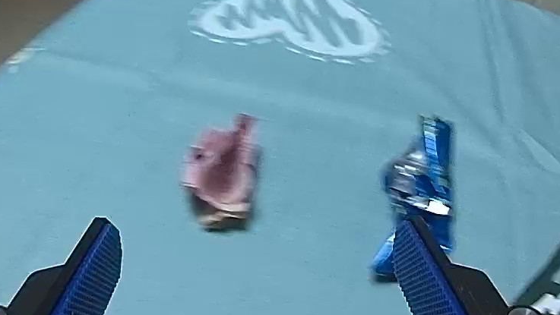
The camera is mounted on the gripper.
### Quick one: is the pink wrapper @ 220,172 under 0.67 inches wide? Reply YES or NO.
NO

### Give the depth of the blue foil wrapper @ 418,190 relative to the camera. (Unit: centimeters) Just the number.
23

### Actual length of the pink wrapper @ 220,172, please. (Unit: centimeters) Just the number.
5

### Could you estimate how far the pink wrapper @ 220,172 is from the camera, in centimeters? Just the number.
25

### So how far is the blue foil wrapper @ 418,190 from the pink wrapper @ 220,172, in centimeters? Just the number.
10

